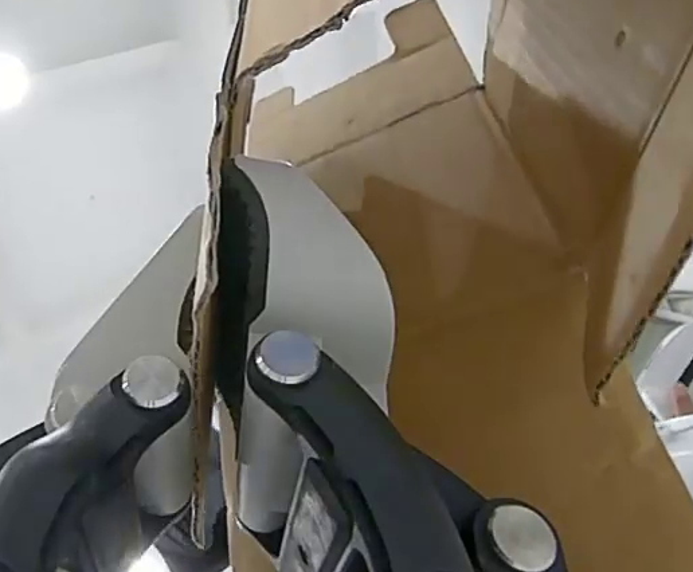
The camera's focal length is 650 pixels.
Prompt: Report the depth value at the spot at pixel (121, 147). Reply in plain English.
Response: In camera coordinates, the spot at pixel (121, 147) has a depth of 14.5 feet.

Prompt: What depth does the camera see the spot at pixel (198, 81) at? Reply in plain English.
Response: The camera is separated from the spot at pixel (198, 81) by 15.1 feet.

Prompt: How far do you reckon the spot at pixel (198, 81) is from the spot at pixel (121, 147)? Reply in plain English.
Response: The spot at pixel (198, 81) and the spot at pixel (121, 147) sit about 2.5 feet from each other.

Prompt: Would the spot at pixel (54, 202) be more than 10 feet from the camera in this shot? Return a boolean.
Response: true

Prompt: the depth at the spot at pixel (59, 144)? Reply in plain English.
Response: As far as I can tell, the spot at pixel (59, 144) is 13.6 feet from the camera.

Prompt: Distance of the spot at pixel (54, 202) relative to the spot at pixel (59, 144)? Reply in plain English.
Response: The Euclidean distance from the spot at pixel (59, 144) to the spot at pixel (54, 202) measures 1.3 feet.

